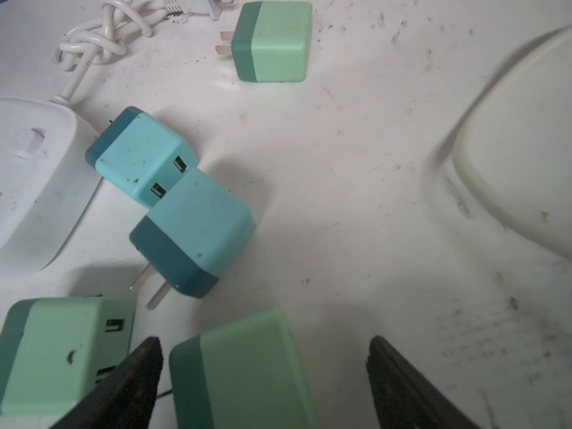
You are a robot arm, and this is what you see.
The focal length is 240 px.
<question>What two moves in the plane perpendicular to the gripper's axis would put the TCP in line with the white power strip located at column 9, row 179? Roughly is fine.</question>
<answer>To center the white power strip located at column 9, row 179 on the tool axis, the gripper moves 135 millimeters left and 43 millimeters up.</answer>
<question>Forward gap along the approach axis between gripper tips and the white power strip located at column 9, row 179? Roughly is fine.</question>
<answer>The axial distance from the jaws to the white power strip located at column 9, row 179 is 62 millimeters.</answer>
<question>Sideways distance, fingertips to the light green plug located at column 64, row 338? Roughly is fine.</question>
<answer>Centering the tool tip on the light green plug located at column 64, row 338 calls for a sideways translation of 81 millimeters left.</answer>
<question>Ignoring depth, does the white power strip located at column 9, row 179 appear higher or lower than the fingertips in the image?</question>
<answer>In the image, the white power strip located at column 9, row 179 appears higher than the fingertips.</answer>
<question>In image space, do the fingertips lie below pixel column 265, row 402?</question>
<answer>No.</answer>
